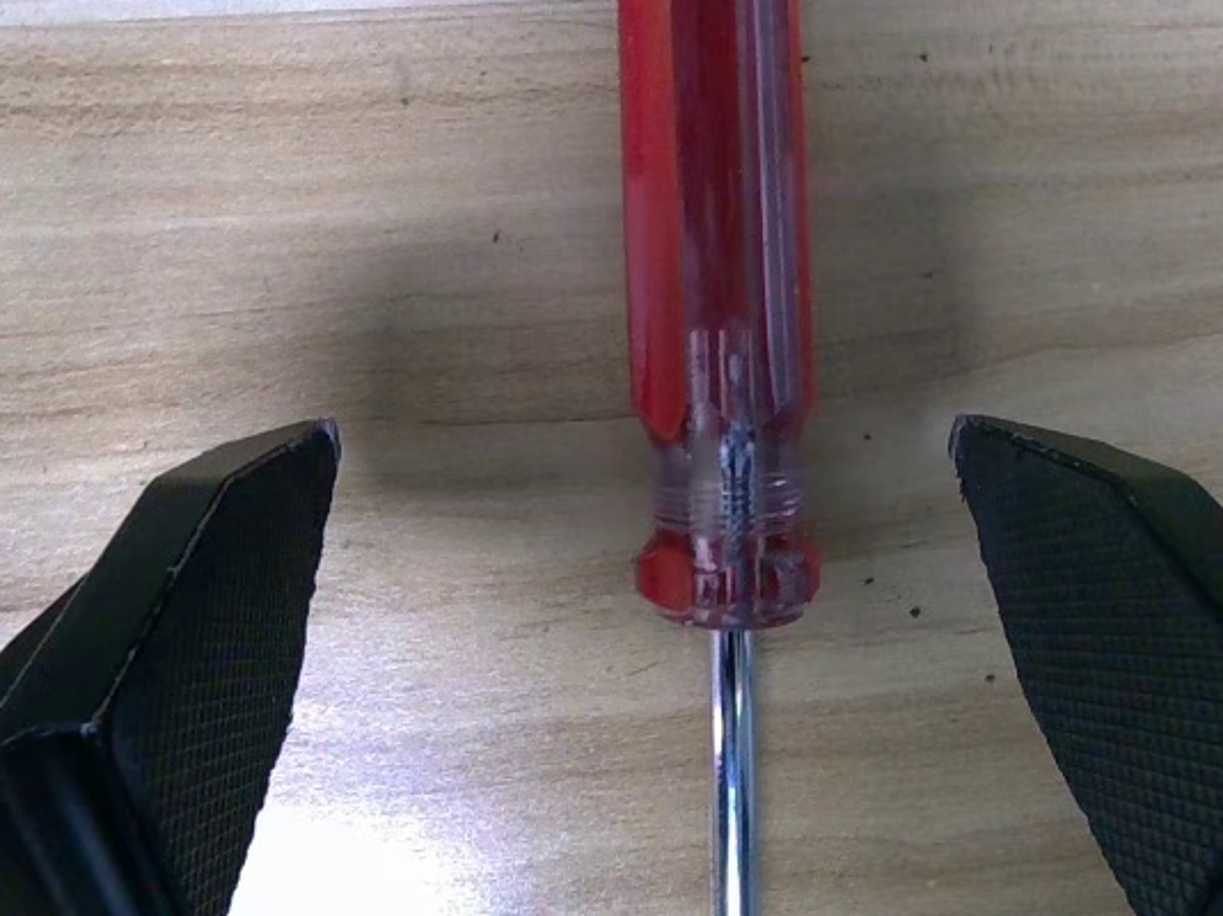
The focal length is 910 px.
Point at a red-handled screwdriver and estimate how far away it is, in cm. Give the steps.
Position in the image: (724, 342)
Edges: (636, 409), (806, 403)
Size in pixels = sqrt((806 - 636)^2 + (409 - 403)^2) = 170 px
Physical size ≈ 2.0 cm
Distance = focal length * physical size / size in pixels = 910 * 2.0 / 170 = 10.7 cm
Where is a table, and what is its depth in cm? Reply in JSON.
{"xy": [177, 161], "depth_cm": 11.9}
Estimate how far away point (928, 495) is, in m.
0.12
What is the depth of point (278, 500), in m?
0.09
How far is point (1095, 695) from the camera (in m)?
0.08
